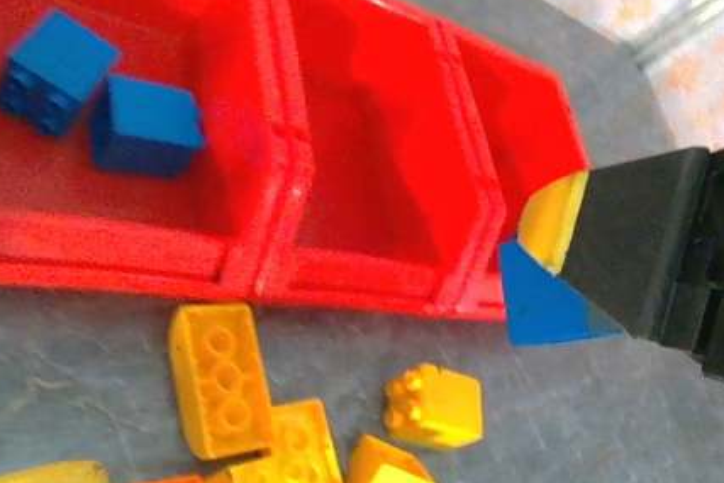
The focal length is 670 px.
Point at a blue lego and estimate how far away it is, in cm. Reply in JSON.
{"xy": [58, 65], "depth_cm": 27.9}
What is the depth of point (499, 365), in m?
0.43
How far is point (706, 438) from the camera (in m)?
0.55
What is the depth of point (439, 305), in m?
0.36
